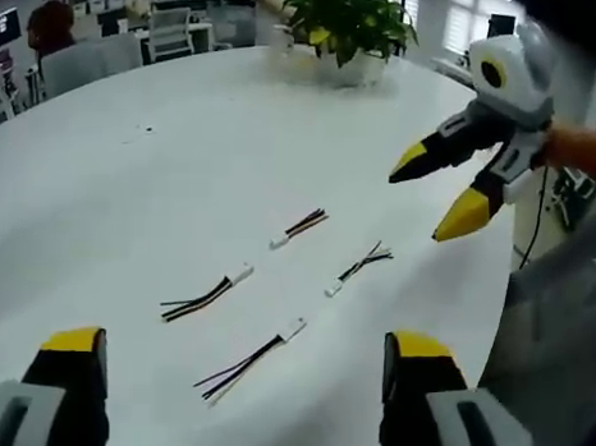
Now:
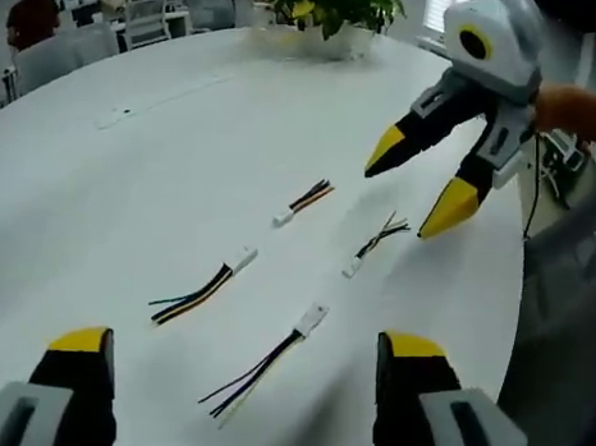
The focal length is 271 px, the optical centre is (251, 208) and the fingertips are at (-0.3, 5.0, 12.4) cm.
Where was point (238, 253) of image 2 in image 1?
[238, 267]
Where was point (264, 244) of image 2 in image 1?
[260, 263]
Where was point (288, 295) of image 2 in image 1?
[276, 309]
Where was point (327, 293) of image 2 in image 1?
[309, 308]
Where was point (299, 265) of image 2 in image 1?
[288, 282]
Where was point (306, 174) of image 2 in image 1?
[304, 202]
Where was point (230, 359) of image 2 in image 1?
[223, 354]
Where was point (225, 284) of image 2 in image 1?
[225, 293]
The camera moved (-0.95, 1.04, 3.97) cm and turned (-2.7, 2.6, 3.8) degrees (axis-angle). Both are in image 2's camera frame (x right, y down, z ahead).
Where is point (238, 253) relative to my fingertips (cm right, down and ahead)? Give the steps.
Same point in image 1: (238, 267)
Lens distortion: small
Without the rotation = (238, 267) rotated by (2.7, -2.6, -3.8) degrees = (229, 255)
Disparity in x = 229 - 238 = -9 px, too small to triangulate
Estimated depth: about 20.0 cm
Right of the camera = (x - centre x) * depth / focal length = (238 - 251) * 20.0 / 271 = -1.0 cm
Down from the camera = (y - centre y) * depth / focal length = (253 - 208) * 20.0 / 271 = 3.3 cm
Offset = (right, down, depth) - fingertips = (-1.0, 3.3, 20.0) - (-0.3, 5.0, 12.4) = (-0.7, -1.7, 7.6) cm
Between the fingers? no
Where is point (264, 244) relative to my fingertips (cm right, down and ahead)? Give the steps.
Same point in image 1: (260, 263)
Lens distortion: too large to triangulate
Estimated depth: about 21.6 cm
Right of the camera = (x - centre x) * depth / focal length = (264 - 251) * 21.6 / 271 = 1.0 cm
Down from the camera = (y - centre y) * depth / focal length = (244 - 208) * 21.6 / 271 = 2.9 cm
Offset = (right, down, depth) - fingertips = (1.0, 2.9, 21.6) - (-0.3, 5.0, 12.4) = (1.3, -2.1, 9.2) cm
Between the fingers? no
